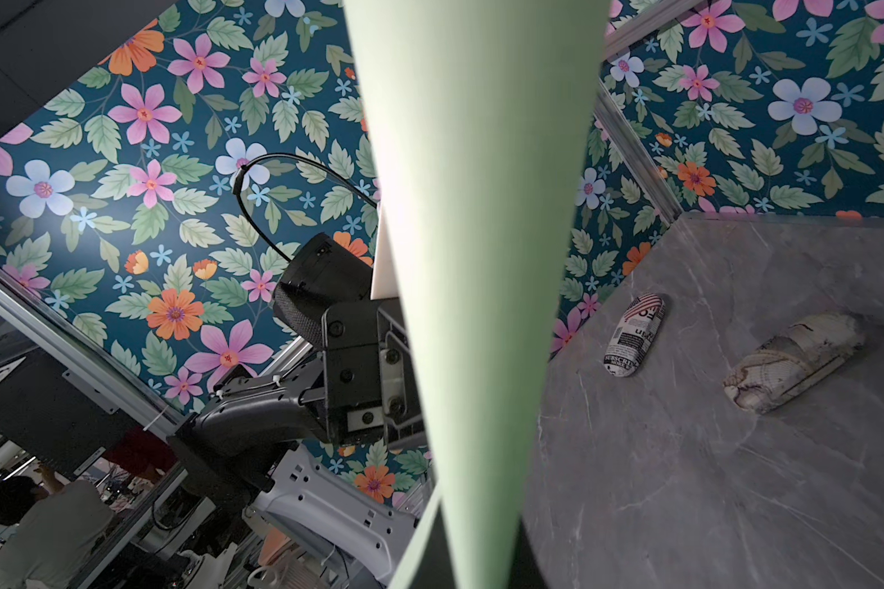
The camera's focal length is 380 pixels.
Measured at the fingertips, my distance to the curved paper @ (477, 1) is 9.3 cm.
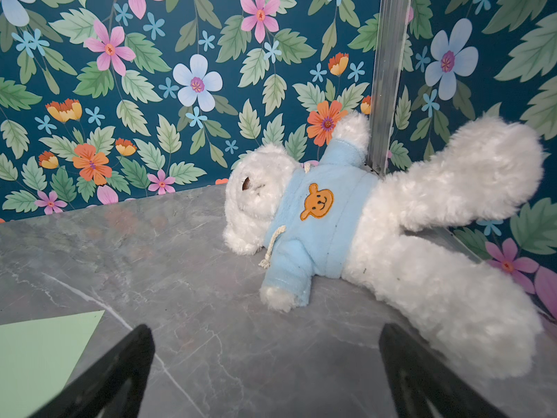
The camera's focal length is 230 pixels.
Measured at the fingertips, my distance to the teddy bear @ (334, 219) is 15.7 cm.
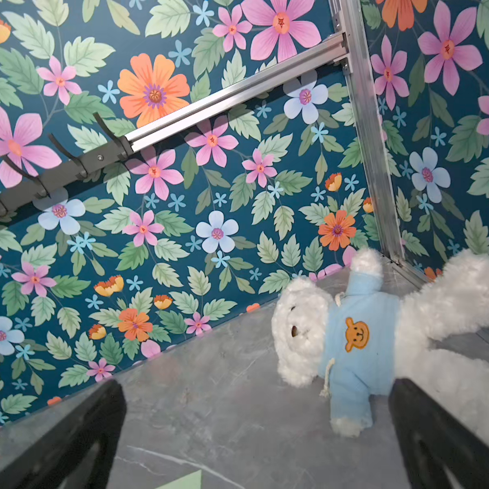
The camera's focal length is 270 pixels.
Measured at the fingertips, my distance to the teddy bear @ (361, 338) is 29.2 cm.
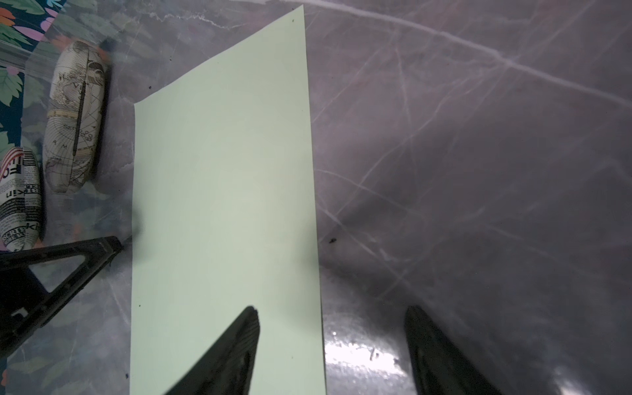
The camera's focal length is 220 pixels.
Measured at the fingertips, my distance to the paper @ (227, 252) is 8.8 cm.
